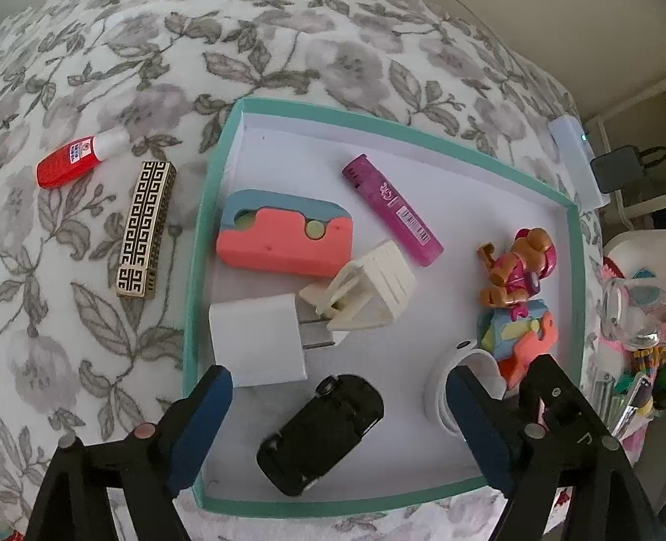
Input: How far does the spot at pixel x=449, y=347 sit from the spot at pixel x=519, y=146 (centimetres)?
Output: 21.3
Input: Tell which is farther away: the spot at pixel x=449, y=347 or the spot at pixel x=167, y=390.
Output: spot at pixel x=449, y=347
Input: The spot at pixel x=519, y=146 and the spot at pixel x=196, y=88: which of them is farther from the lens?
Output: spot at pixel x=519, y=146
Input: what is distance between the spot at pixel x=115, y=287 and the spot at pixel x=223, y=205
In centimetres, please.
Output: 8.5
